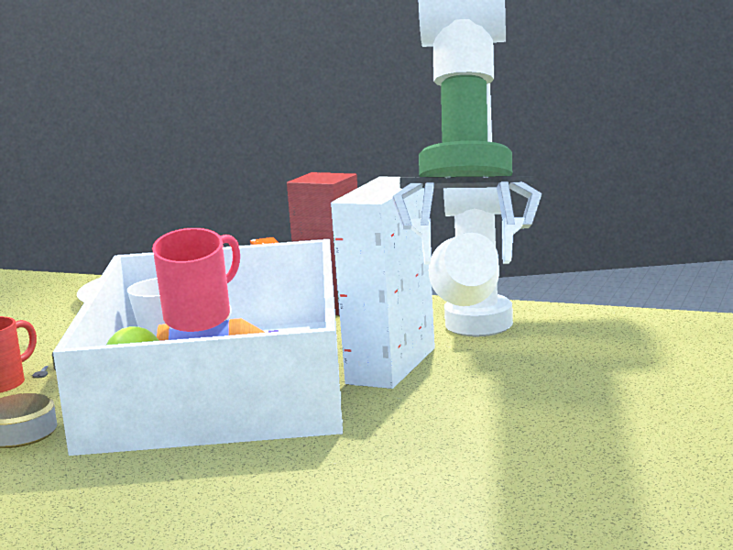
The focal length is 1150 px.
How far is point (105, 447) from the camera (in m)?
1.26
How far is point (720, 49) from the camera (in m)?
4.08
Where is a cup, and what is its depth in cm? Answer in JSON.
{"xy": [464, 269], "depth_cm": 98.1}
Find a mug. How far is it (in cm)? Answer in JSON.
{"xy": [196, 280], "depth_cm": 135.1}
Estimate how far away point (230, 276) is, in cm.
144.0
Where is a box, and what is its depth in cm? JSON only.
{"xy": [381, 286], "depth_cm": 135.0}
